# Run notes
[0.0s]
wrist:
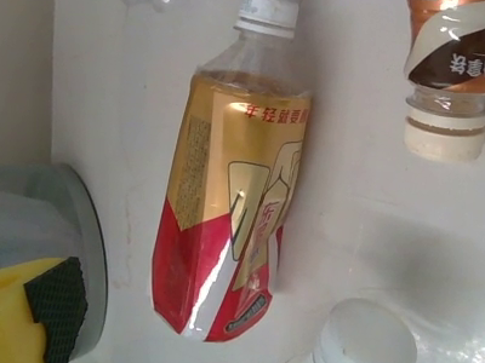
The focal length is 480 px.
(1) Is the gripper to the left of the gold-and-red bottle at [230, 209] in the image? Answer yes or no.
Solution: No.
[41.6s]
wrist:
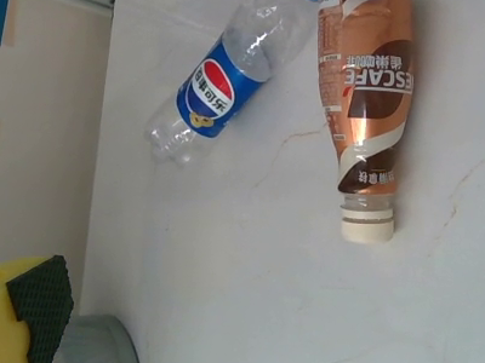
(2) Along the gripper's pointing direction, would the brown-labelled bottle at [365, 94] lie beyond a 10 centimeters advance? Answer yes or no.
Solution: Yes.
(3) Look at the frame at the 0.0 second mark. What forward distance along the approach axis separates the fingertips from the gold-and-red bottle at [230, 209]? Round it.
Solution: 12 centimeters.
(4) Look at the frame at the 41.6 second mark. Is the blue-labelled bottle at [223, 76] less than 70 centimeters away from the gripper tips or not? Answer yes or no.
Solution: Yes.
